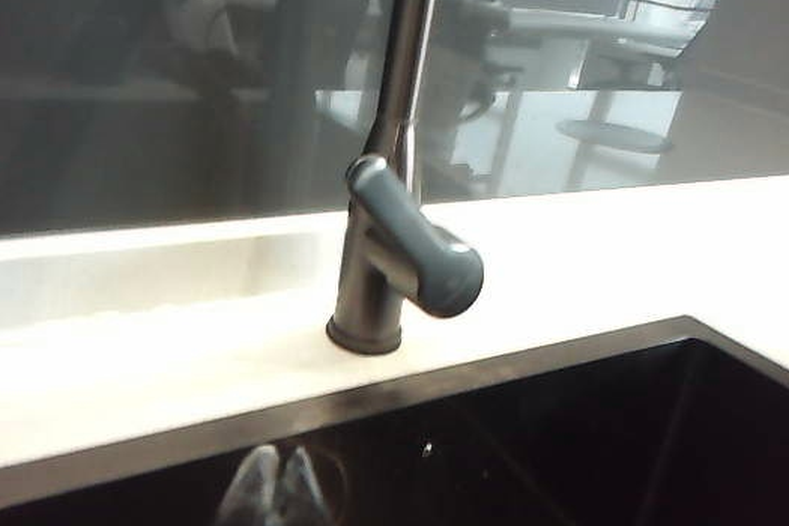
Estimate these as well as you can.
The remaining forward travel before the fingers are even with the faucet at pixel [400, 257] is 22.9 centimetres.
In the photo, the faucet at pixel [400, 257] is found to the right of the gripper.
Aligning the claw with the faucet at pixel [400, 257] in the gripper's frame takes 3.4 centimetres right and 11.4 centimetres down.
